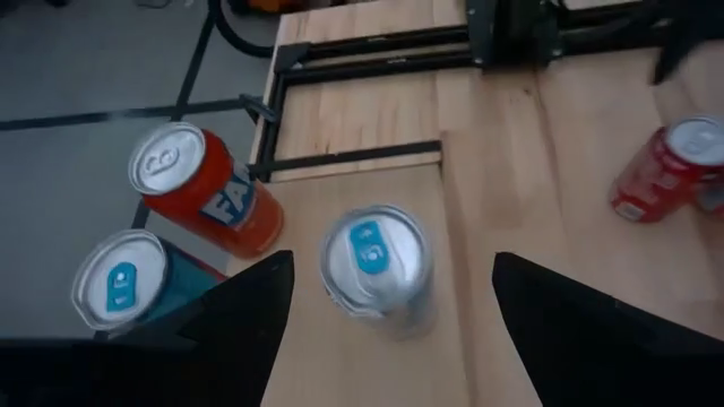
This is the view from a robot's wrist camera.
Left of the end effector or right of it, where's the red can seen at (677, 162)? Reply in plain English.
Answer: With the gripper as reference, the red can seen at (677, 162) sits to the right.
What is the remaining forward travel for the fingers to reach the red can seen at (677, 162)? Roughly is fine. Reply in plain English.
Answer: The red can seen at (677, 162) lies ahead of the gripper tips, along the gripper axis, by 9 inches.
